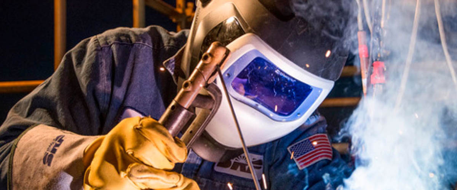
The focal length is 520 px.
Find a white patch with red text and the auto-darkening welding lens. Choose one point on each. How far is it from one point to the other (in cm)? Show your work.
White patch with red text: pixel (241, 166), depth ≈ 98.0 cm
Auto-darkening welding lens: pixel (271, 87), depth ≈ 83.5 cm
Gap in the image plane ≈ 15.4 cm
Depth gap = 98.0 - 83.5 = 14.5 cm
Total distance = sqrt(gap in the image plane^2 + depth gap^2) = sqrt(15.4^2 + 14.5^2) = 21.2 cm
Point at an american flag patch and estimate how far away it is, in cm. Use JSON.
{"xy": [310, 150], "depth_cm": 98.9}
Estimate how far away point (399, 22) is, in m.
1.11
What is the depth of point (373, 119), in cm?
114.0
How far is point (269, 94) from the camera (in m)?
0.84
